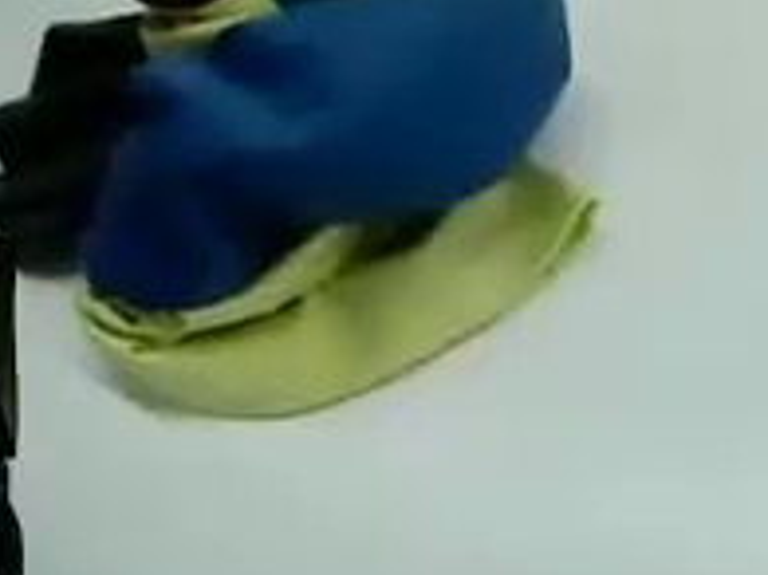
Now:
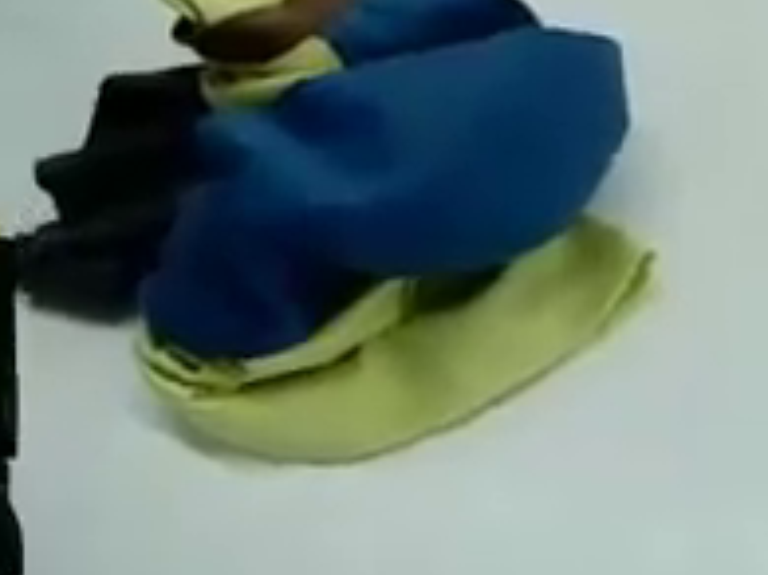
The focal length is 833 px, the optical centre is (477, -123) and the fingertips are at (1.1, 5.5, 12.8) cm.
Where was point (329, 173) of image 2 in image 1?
[266, 116]
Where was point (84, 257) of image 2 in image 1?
[26, 211]
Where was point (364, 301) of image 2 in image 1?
[304, 249]
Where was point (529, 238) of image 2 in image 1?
[470, 183]
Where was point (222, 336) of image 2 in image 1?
[162, 287]
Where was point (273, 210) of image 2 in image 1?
[209, 156]
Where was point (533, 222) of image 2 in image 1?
[474, 167]
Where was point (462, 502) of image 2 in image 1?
[406, 456]
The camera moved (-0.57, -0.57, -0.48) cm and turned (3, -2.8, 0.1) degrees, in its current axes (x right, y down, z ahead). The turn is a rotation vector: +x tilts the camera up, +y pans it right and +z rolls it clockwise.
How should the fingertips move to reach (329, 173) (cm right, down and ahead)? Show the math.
Match in image 1: (266, 116)
Lens distortion: too large to triangulate
Estimated depth ≈ 20.5 cm
Right of the camera ≈ -3.9 cm
Down from the camera ≈ 7.7 cm
From the fingertips = (right, down, depth) - fingertips = (-3.9, 7.7, 20.5) - (1.1, 5.5, 12.8) = (-5.0, 2.2, 7.7) cm
Would the fingertips close on that exact spot? no
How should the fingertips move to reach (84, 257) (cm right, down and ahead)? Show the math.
Match in image 1: (26, 211)
Lens distortion: too large to triangulate
Estimated depth ≈ 24.2 cm
Right of the camera ≈ -13.5 cm
Down from the camera ≈ 13.1 cm
From the fingertips = (right, down, depth) - fingertips = (-13.5, 13.1, 24.2) - (1.1, 5.5, 12.8) = (-14.6, 7.6, 11.4) cm
Would the fingertips close on that exact spot? no
